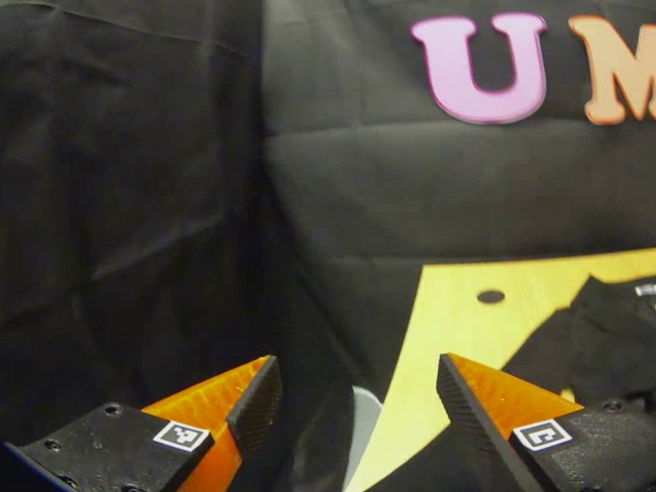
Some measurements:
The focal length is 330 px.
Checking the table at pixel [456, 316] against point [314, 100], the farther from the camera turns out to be point [314, 100].
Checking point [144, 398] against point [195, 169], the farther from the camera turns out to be point [195, 169].
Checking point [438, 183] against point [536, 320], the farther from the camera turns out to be point [438, 183].
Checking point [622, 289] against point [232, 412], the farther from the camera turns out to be point [622, 289].
